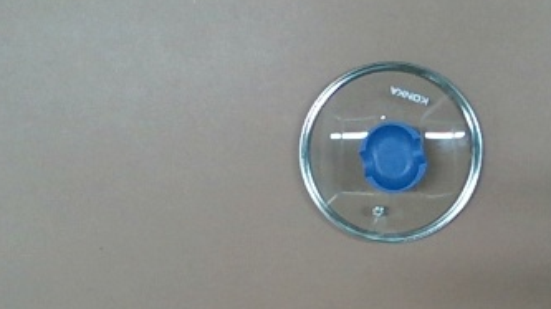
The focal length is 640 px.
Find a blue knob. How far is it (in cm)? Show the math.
Position in the image: (392, 146)
Edge pixels: (386, 122), (399, 190)
Span in the image = sqrt((399 - 386)**2 + (190 - 122)**2) = 69 px
True span ~ 6.0 cm
Depth = focal length * true span / span in the image = 640 * 6.0 / 69 = 55.7 cm
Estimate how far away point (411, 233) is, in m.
0.63
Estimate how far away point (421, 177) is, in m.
0.56
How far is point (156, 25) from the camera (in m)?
0.59
